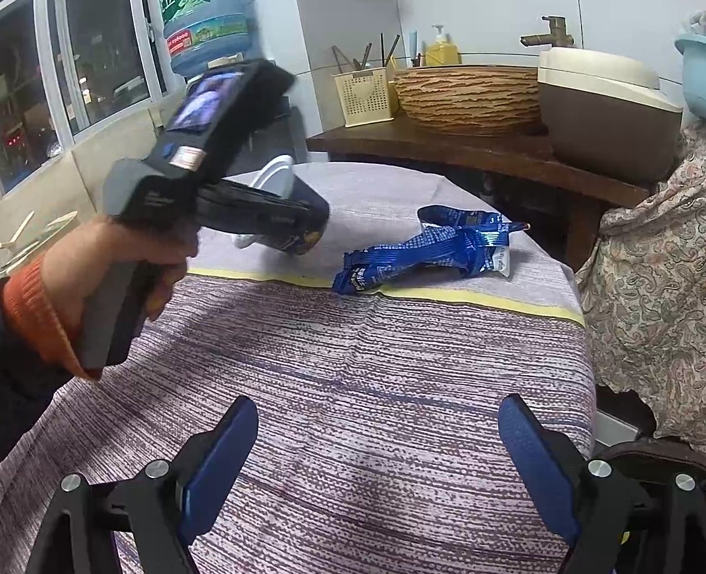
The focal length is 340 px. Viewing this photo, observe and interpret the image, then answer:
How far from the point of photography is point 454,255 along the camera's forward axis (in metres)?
0.24

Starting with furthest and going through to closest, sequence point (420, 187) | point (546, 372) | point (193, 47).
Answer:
point (193, 47) > point (420, 187) > point (546, 372)

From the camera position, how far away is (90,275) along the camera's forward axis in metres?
0.14

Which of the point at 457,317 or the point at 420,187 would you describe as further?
the point at 420,187

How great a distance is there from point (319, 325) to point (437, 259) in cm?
9.7

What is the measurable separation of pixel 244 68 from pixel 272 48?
2.947ft

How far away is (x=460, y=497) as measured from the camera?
13.3cm

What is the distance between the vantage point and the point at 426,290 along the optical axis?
0.25 meters

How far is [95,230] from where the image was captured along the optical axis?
0.14 meters

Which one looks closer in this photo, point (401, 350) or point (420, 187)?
point (401, 350)

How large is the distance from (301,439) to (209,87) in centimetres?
20.5

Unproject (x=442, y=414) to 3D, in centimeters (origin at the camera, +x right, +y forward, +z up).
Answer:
(4.8, 17.2, -6.9)

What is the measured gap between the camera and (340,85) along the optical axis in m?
0.80

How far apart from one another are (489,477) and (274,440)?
11.9cm

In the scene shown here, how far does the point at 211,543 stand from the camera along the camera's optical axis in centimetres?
13.0

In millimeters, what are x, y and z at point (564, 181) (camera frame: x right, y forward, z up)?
(321, 437, 168)

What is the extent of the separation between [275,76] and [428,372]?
7.82 inches

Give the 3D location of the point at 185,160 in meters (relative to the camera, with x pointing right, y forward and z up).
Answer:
(-0.090, 0.159, 0.068)

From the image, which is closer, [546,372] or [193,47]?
[546,372]

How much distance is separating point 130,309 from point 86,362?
4.7 cm

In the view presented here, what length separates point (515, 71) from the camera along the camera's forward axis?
0.47m

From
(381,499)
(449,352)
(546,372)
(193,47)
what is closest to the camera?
(381,499)

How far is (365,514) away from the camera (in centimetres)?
13.6
